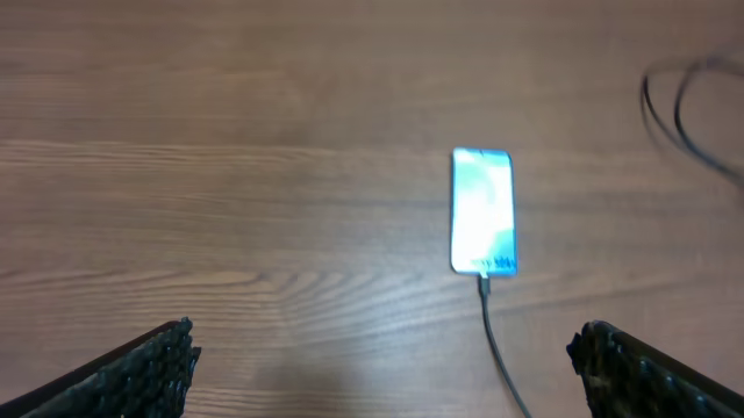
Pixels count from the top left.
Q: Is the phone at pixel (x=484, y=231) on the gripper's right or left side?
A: My answer: right.
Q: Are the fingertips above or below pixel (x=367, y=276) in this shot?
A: The fingertips appear below pixel (x=367, y=276) in the shot.
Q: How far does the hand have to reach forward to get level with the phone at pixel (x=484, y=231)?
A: That'd be 32.1cm.
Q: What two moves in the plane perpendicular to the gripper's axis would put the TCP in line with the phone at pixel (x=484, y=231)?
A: Go 13.1cm to the right and 14.8cm down.
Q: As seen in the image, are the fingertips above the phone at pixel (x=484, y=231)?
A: No.
